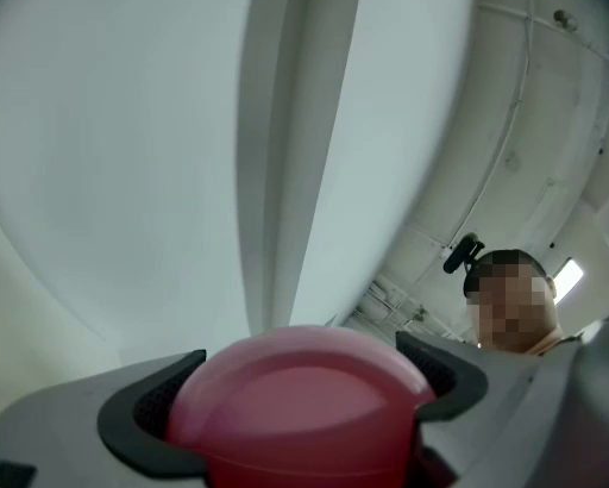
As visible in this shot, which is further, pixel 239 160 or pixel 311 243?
pixel 311 243

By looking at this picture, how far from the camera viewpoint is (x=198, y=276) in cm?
53.7

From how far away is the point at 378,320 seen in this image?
101.84 inches

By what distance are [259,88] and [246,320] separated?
102.1 centimetres

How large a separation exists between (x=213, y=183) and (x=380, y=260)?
174.2 cm

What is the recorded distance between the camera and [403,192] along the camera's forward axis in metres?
1.061

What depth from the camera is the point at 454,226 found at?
1.483 m

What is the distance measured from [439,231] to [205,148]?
2061 mm

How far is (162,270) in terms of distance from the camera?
1.401 ft

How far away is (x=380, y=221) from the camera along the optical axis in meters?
1.026

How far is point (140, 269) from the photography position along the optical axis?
0.375 metres

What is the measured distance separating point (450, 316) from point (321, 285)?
86.61 inches

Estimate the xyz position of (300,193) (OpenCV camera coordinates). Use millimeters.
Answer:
(-12, -152, 527)

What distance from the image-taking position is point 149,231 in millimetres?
354

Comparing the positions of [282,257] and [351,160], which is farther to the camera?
[282,257]

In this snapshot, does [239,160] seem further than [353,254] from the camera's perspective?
No

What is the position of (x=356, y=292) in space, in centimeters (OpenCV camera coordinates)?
(56.5, 52.3, 187.2)
